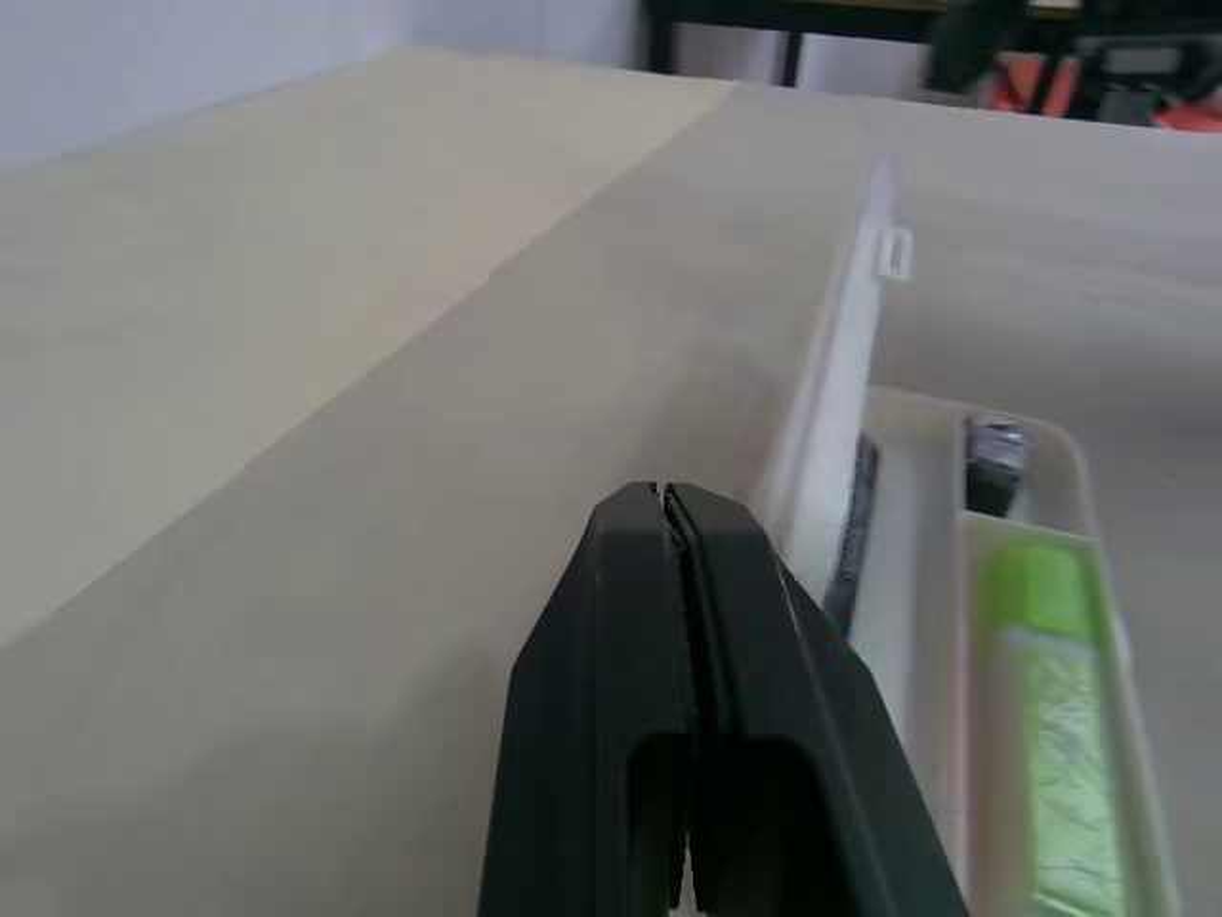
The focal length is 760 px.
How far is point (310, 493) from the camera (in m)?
0.239
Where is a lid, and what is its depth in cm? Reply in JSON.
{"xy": [795, 507], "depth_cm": 10.4}
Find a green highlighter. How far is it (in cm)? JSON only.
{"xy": [1054, 851], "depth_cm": 13.6}
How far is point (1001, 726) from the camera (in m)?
0.157
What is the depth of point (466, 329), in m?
0.323
